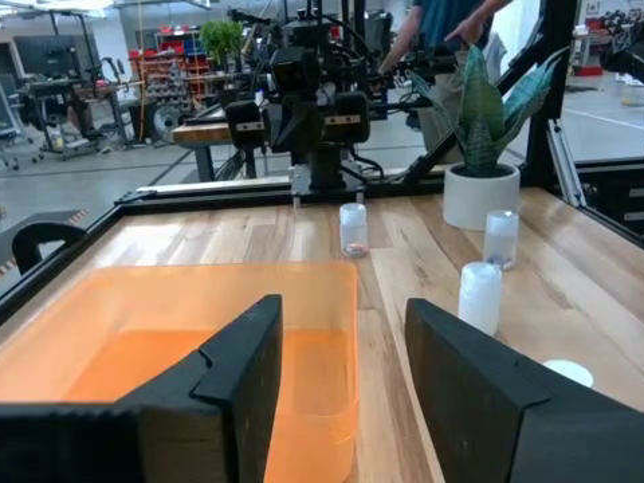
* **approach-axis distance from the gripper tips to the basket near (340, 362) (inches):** 8.4
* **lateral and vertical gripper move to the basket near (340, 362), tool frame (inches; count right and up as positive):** [0.5, -6.4]
